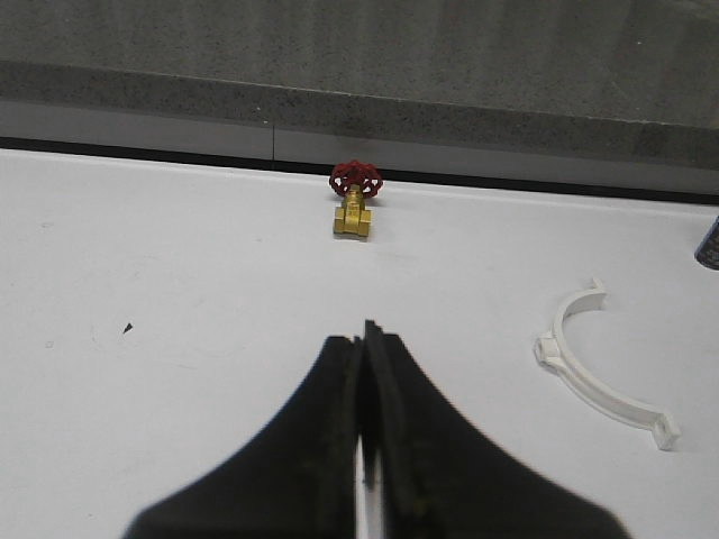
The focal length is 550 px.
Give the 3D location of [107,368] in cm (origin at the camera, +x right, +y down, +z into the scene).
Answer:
(-17.4, 8.5, 38.0)

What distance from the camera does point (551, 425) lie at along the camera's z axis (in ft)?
1.248

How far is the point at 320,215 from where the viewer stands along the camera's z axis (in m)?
0.543

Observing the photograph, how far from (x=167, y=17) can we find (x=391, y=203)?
34.6 centimetres

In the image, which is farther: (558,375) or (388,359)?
(558,375)

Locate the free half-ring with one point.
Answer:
(586, 384)

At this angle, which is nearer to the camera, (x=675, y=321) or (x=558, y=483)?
(x=558, y=483)

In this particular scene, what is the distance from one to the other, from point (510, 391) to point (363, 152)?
0.298m

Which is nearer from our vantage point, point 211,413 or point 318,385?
point 318,385

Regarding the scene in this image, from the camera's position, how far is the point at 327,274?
1.566 ft

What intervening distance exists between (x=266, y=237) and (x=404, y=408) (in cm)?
43.3

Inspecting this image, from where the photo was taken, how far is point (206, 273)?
463 mm

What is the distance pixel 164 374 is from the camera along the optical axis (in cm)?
38.1

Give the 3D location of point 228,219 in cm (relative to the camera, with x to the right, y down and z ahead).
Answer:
(-12.5, -2.4, 52.2)

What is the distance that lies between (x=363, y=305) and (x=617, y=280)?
24.0 centimetres

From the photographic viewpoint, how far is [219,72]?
54.3 centimetres

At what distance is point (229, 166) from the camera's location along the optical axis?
0.597m

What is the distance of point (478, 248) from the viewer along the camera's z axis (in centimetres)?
52.5
